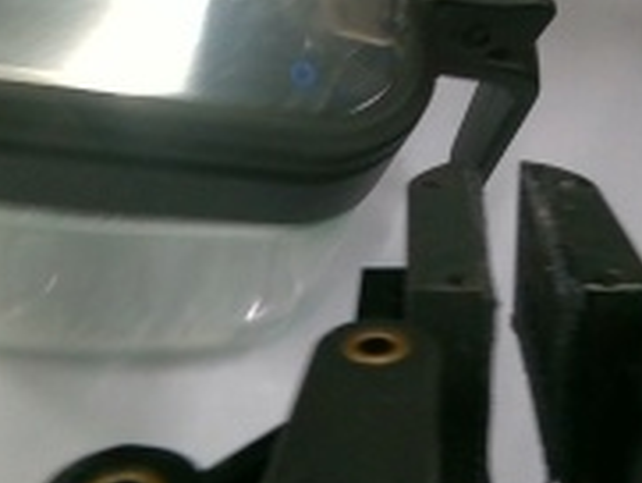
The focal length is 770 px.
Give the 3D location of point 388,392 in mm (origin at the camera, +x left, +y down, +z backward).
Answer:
(-6, 13, -68)

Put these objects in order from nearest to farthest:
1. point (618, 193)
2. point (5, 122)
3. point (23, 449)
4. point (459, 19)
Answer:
1. point (5, 122)
2. point (459, 19)
3. point (23, 449)
4. point (618, 193)

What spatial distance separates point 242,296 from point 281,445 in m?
0.105

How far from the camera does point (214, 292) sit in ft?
0.545

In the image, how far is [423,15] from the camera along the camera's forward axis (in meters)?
0.100

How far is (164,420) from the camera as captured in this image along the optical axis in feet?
0.505

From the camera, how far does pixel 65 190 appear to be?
0.091m

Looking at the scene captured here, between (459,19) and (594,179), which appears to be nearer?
(459,19)

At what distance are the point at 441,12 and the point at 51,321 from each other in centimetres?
10.0

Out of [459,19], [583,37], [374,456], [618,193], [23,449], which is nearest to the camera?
[374,456]

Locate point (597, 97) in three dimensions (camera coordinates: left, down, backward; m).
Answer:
(-0.079, -0.041, -0.211)

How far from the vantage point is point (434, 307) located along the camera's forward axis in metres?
0.078

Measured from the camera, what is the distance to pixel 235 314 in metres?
0.165

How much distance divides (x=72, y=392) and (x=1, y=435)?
1.4 cm

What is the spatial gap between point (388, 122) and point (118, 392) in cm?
9.0

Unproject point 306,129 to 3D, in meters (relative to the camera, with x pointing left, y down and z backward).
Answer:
(0.001, -0.013, -0.088)

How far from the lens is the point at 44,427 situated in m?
0.150

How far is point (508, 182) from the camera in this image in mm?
192

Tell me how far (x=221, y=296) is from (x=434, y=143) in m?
0.067

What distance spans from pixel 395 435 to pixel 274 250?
112 millimetres

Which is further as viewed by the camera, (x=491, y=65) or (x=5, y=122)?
(x=491, y=65)

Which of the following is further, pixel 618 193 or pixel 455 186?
pixel 618 193

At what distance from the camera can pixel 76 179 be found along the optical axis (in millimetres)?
89
